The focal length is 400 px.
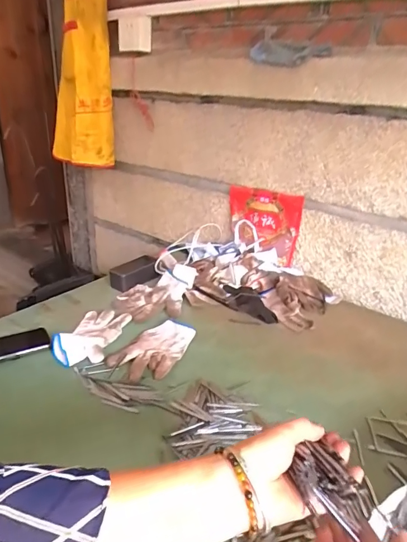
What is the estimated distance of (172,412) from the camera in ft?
2.09

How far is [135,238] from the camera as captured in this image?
146.6 centimetres

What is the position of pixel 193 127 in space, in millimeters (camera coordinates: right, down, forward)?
(-30, -414, 1162)

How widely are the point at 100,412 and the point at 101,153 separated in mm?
892

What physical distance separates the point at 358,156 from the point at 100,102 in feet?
2.53

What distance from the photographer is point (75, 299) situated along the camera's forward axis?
3.148ft

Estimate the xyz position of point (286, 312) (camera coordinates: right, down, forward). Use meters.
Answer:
(0.187, 0.094, 0.909)

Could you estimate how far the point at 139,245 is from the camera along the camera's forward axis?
4.786 ft

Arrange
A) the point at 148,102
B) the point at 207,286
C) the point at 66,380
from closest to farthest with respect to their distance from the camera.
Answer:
the point at 66,380, the point at 207,286, the point at 148,102

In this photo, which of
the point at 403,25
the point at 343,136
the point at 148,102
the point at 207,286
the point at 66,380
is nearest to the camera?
the point at 66,380

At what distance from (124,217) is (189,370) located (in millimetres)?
831

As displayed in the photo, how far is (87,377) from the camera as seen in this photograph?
712mm

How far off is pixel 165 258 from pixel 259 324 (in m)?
0.32

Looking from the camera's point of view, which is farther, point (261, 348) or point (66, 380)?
point (261, 348)

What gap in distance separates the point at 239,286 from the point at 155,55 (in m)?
0.71

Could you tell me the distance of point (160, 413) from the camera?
0.64 meters

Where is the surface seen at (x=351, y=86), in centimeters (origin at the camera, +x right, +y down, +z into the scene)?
(30.0, -37.4, 81.5)

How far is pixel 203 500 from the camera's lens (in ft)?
0.95

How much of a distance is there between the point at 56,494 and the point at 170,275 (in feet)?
2.43

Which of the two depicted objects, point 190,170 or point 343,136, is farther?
point 190,170

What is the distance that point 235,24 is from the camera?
3.157ft

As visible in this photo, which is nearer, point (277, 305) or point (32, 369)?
point (32, 369)

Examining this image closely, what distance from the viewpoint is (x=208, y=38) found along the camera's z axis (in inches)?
38.80
